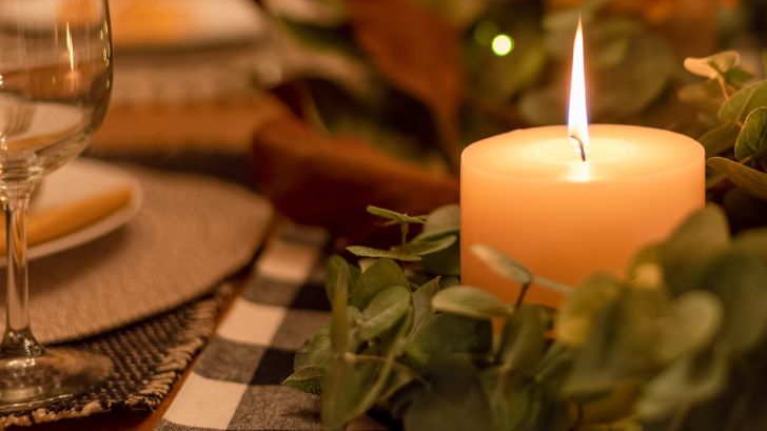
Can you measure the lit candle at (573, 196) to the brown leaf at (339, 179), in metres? approx 0.183 m
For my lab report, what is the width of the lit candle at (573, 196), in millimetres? Roughly 86 mm.
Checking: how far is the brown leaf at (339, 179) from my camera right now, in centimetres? The depth is 81.6 cm.
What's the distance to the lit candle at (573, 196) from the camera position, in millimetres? Its depth is about 664 mm.
